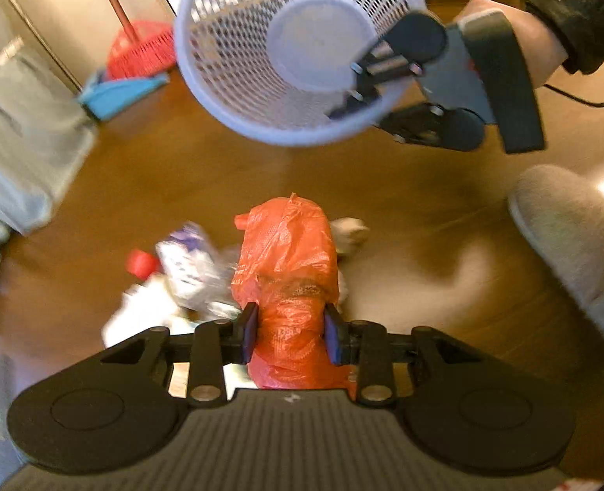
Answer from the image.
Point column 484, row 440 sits 3.6 centimeters from the camera.
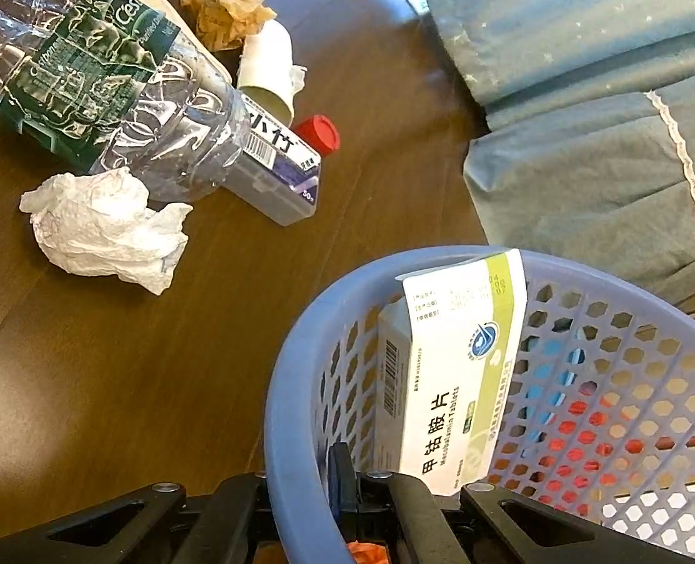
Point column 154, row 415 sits 18.2 centimeters from the camera.
